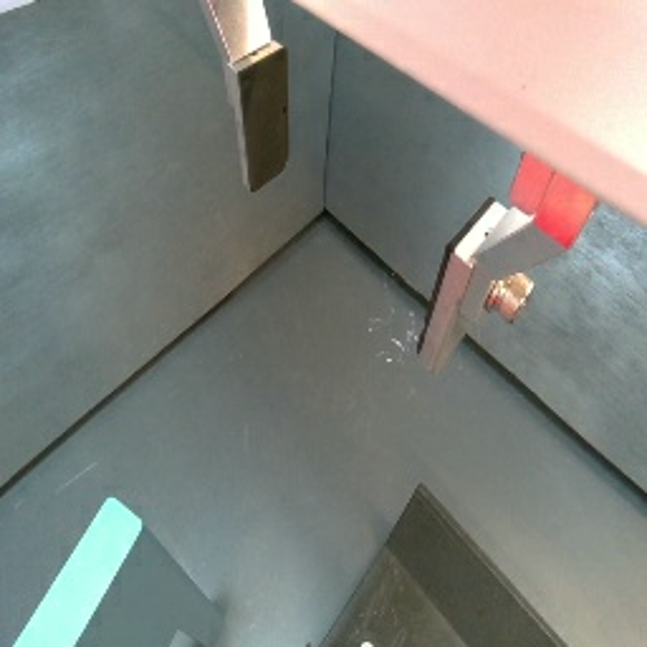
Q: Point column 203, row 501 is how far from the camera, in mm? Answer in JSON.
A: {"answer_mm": 280}
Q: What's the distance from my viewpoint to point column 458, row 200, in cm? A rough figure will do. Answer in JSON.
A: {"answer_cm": 34}
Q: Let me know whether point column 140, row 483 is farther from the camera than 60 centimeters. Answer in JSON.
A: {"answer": false}
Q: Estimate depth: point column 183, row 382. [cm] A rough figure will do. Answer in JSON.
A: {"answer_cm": 33}
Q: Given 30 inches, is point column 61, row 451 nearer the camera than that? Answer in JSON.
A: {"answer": true}
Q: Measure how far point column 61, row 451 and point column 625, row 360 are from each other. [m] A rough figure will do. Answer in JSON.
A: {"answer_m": 0.42}
